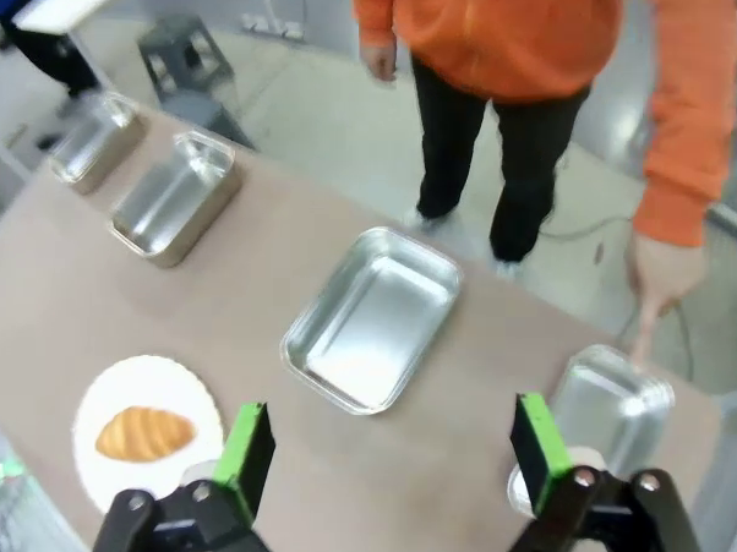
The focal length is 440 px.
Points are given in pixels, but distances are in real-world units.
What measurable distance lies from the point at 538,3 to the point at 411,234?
35.4 centimetres

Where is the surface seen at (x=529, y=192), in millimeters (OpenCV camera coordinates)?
(395, -206, 1025)

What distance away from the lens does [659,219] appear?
35.8 cm

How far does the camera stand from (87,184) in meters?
0.627

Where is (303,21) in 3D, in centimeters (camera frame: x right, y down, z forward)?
(-36.1, -140.8, 214.4)

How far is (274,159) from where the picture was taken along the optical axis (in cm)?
177.5

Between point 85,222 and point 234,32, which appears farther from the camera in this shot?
point 234,32

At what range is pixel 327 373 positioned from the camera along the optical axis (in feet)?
1.569

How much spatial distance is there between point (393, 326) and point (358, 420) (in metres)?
0.112

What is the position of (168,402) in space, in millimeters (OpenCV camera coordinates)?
(-239, 149, 475)

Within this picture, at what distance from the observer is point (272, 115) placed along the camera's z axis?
189.1 cm

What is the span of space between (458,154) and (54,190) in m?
0.949

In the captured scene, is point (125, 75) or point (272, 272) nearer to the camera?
point (272, 272)

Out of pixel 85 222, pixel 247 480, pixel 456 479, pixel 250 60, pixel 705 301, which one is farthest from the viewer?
pixel 250 60

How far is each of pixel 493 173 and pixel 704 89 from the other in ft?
4.426

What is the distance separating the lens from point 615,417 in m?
0.418

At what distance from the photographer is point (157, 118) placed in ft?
2.279

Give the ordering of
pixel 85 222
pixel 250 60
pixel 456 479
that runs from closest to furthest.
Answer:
pixel 456 479
pixel 85 222
pixel 250 60

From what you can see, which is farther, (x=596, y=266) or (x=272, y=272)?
(x=596, y=266)

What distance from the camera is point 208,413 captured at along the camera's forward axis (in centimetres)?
45.9

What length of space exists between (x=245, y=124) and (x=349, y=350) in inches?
66.93

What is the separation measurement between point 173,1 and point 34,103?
1266 mm

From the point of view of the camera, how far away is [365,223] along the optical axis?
1.809 ft
